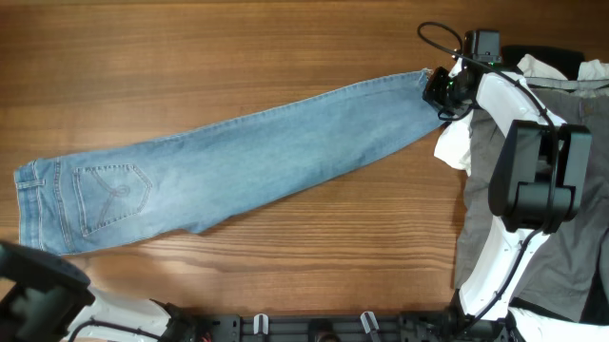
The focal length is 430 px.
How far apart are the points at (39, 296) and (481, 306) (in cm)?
58.8
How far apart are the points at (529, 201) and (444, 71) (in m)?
0.422
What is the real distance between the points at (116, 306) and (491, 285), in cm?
52.4
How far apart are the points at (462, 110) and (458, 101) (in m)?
0.060
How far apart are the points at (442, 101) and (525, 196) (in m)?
0.389
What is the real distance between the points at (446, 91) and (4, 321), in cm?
78.1
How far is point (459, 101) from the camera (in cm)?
84.2
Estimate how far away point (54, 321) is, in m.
0.470
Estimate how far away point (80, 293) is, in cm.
48.3
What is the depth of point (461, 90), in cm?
76.5
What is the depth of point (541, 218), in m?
0.547
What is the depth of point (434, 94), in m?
0.880
